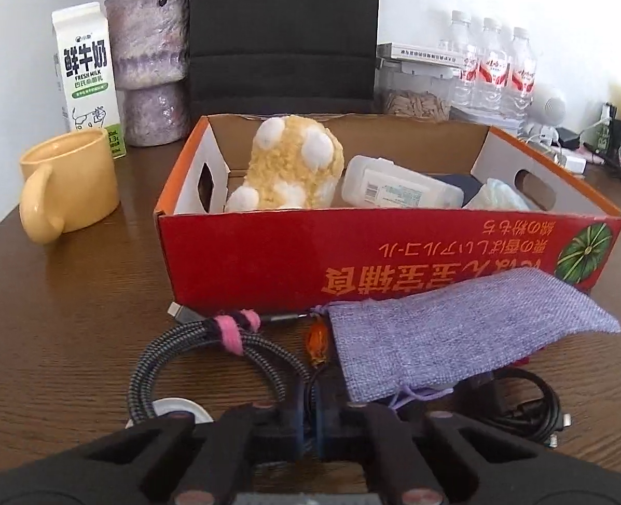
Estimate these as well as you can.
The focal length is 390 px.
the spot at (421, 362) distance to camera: 0.16 m.
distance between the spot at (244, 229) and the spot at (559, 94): 0.69 m.
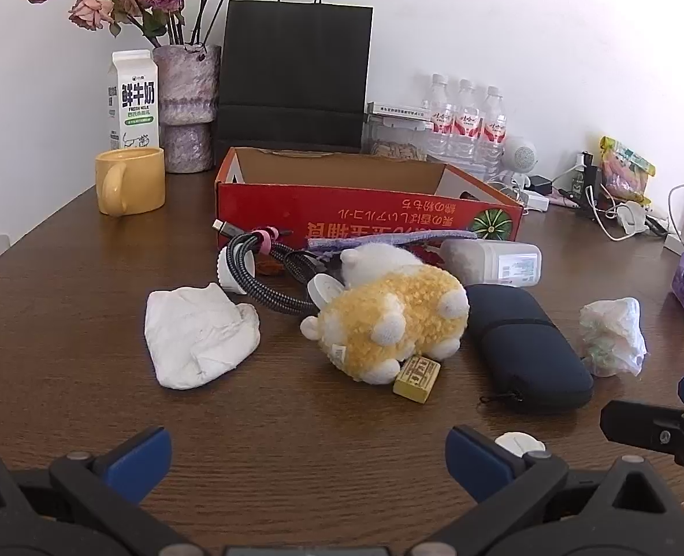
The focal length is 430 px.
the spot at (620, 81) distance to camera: 0.85 m.
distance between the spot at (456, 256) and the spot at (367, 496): 0.25 m.
